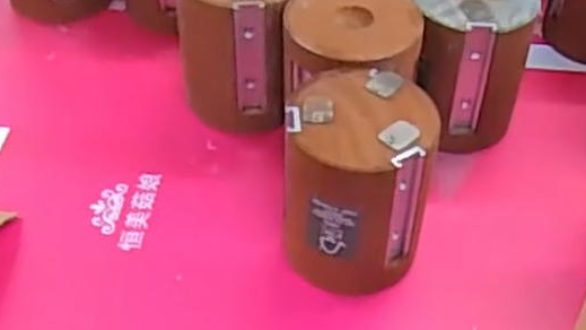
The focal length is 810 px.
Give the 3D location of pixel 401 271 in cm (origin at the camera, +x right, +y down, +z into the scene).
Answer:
(6.1, 6.0, 44.9)

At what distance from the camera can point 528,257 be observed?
47.2 cm

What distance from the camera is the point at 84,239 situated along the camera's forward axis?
0.479 metres

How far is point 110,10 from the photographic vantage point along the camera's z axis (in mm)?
628

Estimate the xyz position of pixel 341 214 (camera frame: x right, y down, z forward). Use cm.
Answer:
(2.4, 2.5, 40.5)

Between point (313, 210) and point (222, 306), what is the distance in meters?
0.086

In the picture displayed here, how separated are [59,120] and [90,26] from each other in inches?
3.99

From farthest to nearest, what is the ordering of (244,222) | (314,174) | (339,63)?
(244,222) → (339,63) → (314,174)

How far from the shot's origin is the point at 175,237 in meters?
0.483

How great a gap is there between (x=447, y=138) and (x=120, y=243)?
8.35 inches

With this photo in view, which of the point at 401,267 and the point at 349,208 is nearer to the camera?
the point at 349,208

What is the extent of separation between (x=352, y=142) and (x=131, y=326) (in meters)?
0.160

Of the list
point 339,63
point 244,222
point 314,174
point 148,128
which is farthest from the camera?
point 148,128

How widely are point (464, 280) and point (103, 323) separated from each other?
0.661 ft

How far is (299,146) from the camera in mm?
398

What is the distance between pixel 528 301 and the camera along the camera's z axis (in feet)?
1.465

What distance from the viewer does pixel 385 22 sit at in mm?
459

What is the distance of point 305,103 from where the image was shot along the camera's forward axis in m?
0.411

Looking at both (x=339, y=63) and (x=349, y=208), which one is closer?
(x=349, y=208)

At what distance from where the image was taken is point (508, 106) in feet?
1.722

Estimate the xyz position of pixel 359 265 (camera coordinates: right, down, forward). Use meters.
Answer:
(0.035, 0.053, 0.429)

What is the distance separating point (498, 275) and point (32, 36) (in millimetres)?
380

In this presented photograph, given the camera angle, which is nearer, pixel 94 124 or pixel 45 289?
pixel 45 289
